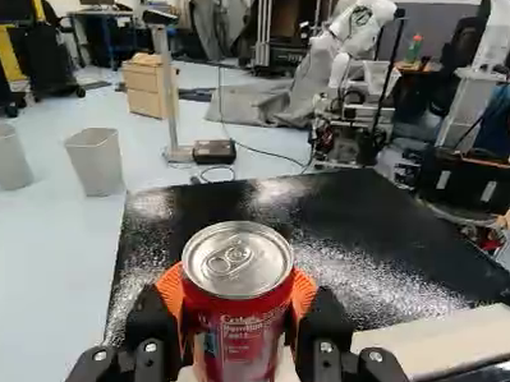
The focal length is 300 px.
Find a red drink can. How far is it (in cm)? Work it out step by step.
Position in the image: (235, 263)
Endpoints: (188, 314), (284, 314)
Span in pixels = 284 - 188 = 96 px
Actual span ≈ 4.9 cm
Distance from the camera = focal length × actual span / span in pixels = 300 × 4.9 / 96 = 15.3 cm
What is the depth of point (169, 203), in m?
0.495
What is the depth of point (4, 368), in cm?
105.5
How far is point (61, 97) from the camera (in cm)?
418.0
